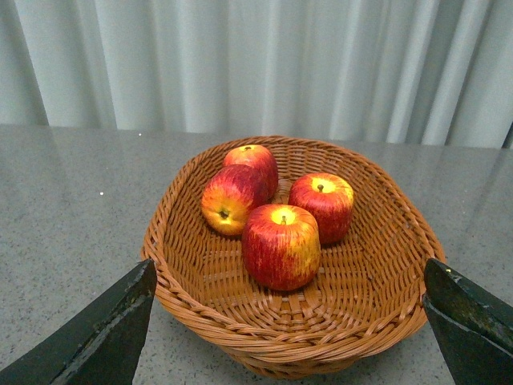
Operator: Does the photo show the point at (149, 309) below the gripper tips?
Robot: yes
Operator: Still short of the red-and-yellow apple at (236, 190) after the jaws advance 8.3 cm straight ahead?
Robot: yes
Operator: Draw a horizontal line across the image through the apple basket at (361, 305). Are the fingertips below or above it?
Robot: above
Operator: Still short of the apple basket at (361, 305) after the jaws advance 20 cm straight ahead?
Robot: no
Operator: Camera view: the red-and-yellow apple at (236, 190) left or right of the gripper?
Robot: left
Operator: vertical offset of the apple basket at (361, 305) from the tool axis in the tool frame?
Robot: 13.9 cm down
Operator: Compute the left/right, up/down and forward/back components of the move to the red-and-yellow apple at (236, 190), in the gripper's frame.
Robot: 2.8 cm to the left / 7.9 cm down / 19.3 cm forward
